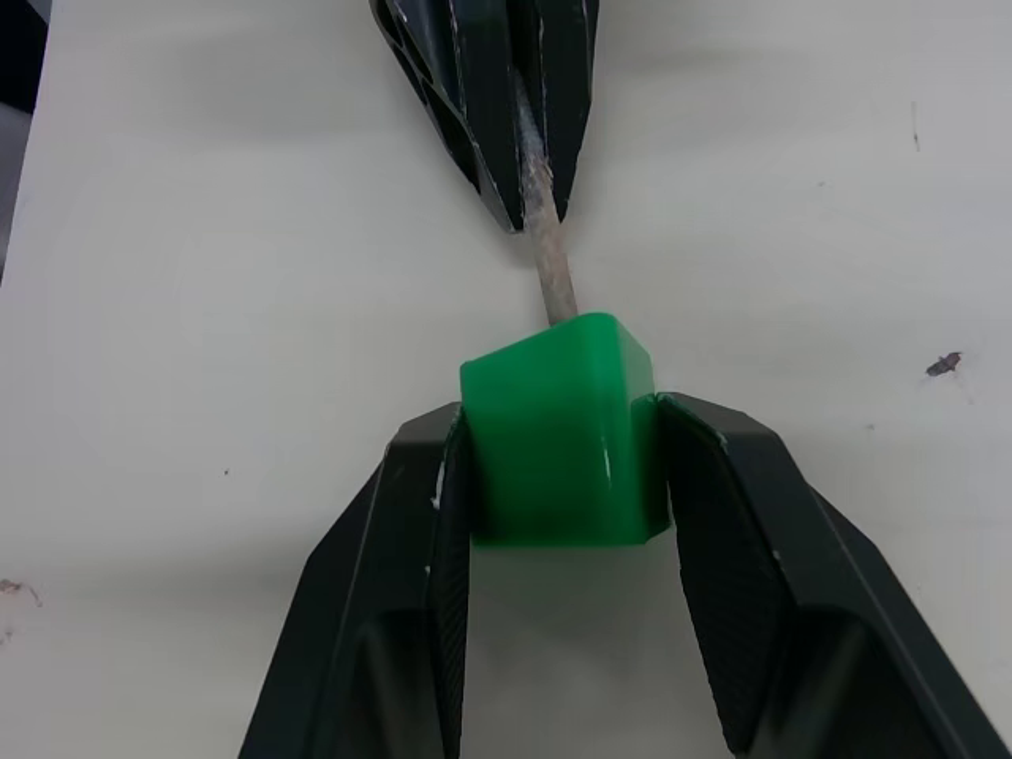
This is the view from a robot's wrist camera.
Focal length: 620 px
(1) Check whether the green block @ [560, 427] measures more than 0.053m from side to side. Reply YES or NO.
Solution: NO
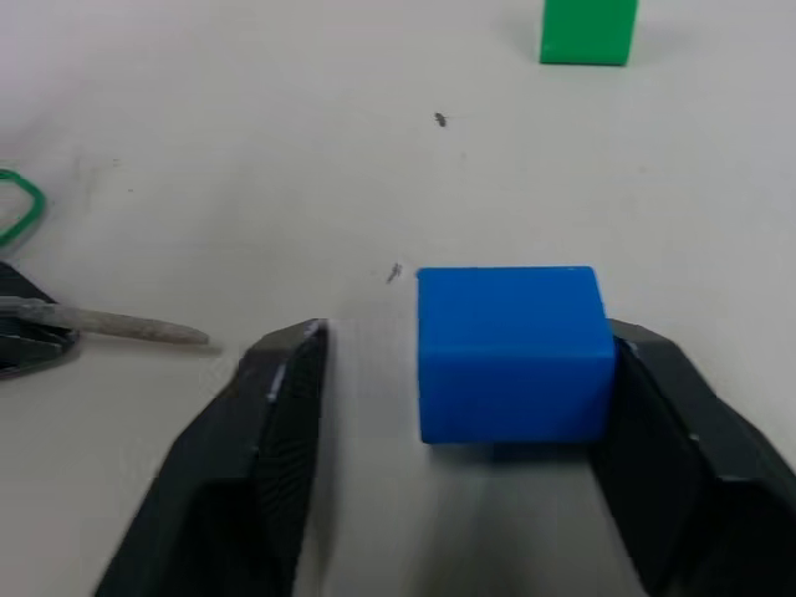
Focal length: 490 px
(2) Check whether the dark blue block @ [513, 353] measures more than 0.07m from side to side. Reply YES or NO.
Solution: NO
